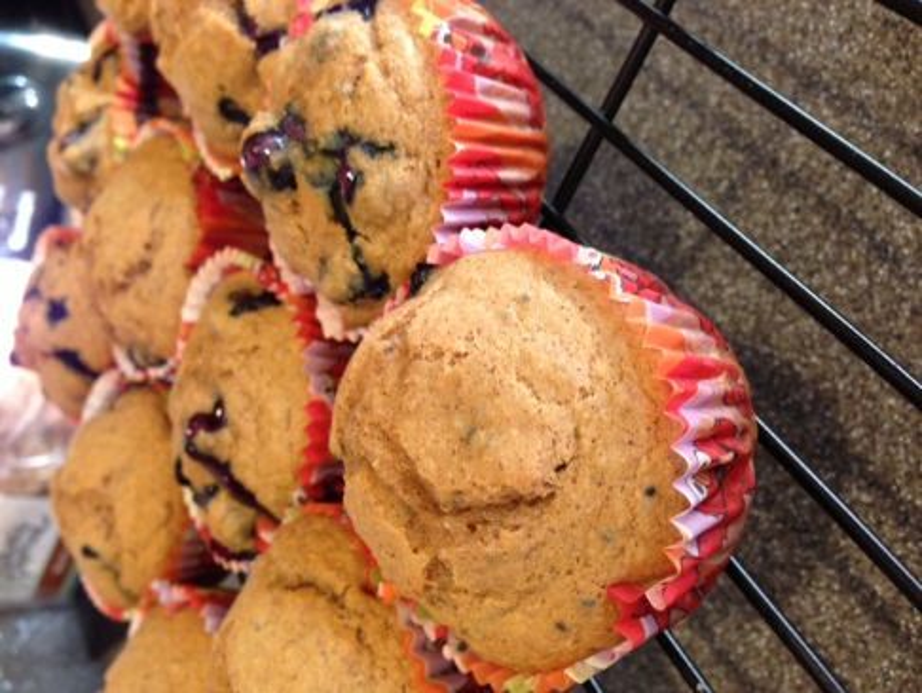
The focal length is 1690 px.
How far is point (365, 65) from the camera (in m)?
0.286
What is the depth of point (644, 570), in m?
0.261
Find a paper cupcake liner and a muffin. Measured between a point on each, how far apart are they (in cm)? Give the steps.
Paper cupcake liner: pixel (695, 447), depth ≈ 26.0 cm
Muffin: pixel (545, 452), depth ≈ 25.2 cm
Gap in the image plane ≈ 2.3 cm
Depth gap = 26.0 - 25.2 = 0.8 cm
Distance = sqrt(gap in the image plane^2 + depth gap^2) = sqrt(2.3^2 + 0.8^2) = 2.4 cm
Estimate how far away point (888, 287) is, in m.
0.293
